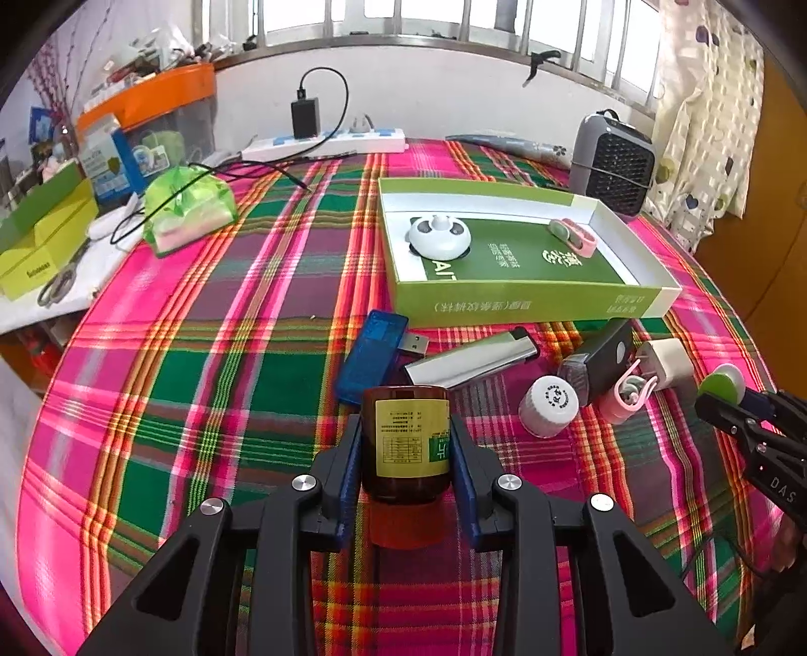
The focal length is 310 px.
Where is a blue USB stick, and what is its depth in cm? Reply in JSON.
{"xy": [371, 358], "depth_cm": 14.7}
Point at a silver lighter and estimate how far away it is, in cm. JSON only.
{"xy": [455, 367], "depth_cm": 15.2}
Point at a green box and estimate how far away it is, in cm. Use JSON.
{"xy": [626, 288], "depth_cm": 16.8}
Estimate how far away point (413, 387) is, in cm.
9.8
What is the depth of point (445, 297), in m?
0.160
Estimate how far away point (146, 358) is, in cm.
15.5
